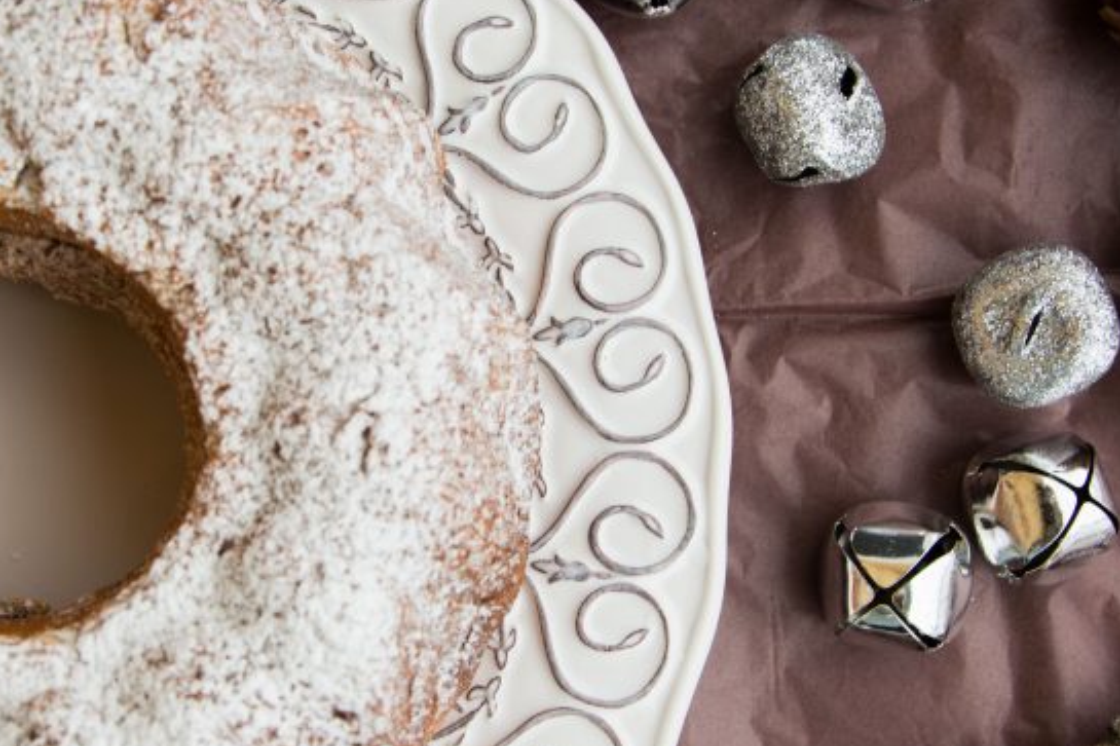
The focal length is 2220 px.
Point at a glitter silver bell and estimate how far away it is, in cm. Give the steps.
Position in the image: (1036, 325)
Edges: (958, 344), (1116, 309)
Size in the image = √((1116 − 958)² + (344 − 309)²) = 162 px
True size ≈ 3.4 cm
Depth = focal length × true size / size in the image = 2220 × 3.4 / 162 = 46.6 cm
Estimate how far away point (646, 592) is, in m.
0.446
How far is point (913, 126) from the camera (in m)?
0.481
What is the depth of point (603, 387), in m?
0.448
